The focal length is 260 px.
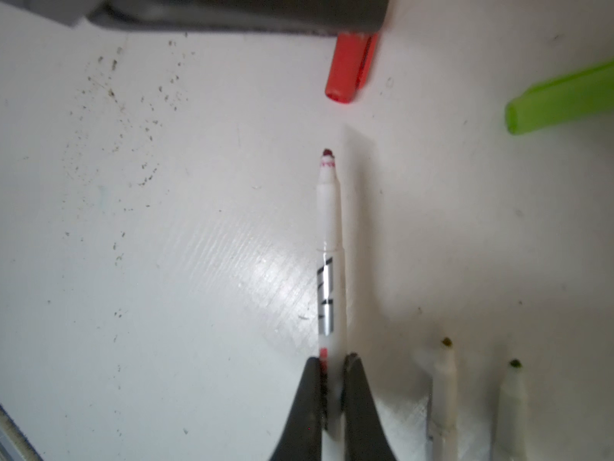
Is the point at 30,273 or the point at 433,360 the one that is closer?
the point at 433,360

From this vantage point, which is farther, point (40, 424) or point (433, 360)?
point (40, 424)

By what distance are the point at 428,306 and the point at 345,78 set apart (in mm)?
84

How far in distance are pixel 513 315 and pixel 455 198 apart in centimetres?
4.3

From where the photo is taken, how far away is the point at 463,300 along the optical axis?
9.1 cm

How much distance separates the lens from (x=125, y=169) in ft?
0.459

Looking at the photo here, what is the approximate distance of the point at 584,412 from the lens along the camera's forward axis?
3.19 inches

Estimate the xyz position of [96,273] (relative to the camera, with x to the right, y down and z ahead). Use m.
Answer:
(-0.114, 0.022, 0.151)

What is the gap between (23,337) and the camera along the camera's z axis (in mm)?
175

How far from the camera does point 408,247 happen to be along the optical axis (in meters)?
0.096

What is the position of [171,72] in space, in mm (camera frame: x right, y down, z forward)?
(-63, -70, 126)

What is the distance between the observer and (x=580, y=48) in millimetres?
76

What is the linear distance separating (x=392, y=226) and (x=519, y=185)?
4.4 cm

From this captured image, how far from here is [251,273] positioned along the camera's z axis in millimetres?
118

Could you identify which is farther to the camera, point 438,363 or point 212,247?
point 212,247

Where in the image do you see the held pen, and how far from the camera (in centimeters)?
(331,247), 8.7 centimeters

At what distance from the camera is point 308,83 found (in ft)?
0.341

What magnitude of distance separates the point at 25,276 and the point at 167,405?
11.9cm
